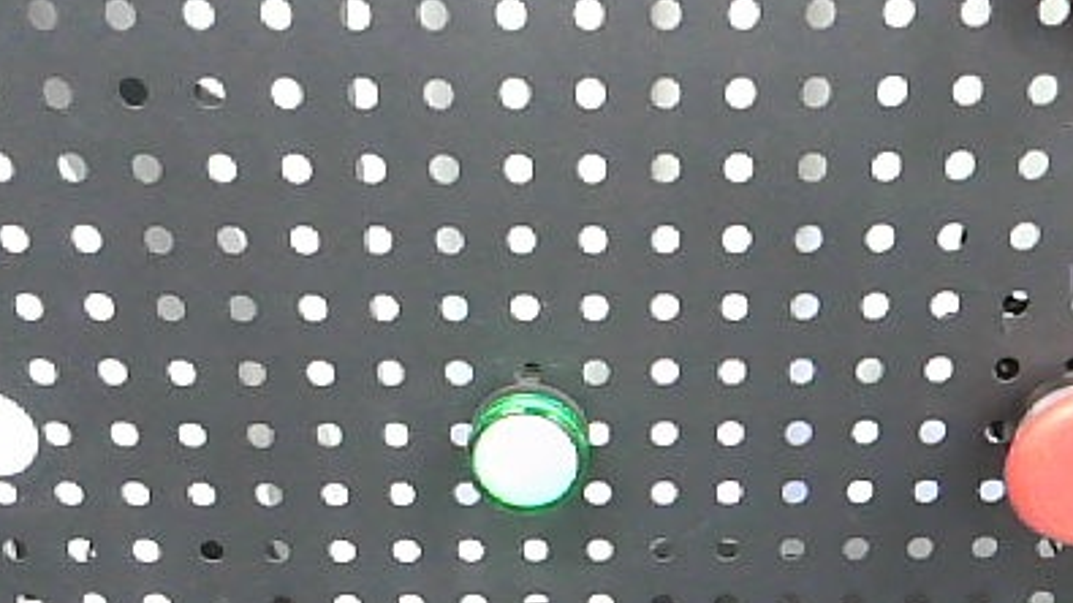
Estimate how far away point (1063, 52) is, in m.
0.279
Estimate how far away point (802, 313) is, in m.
0.301
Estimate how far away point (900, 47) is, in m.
0.277
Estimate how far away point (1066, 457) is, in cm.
29.3
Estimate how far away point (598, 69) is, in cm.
27.8
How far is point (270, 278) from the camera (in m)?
0.297
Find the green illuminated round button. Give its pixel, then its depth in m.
(528, 446), 0.302 m
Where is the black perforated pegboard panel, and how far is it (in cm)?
(427, 484), 32.1 cm
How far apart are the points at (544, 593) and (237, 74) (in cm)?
13.9
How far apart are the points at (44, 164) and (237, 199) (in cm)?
4.2
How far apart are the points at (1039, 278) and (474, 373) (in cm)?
12.9
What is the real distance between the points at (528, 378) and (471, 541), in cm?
4.5
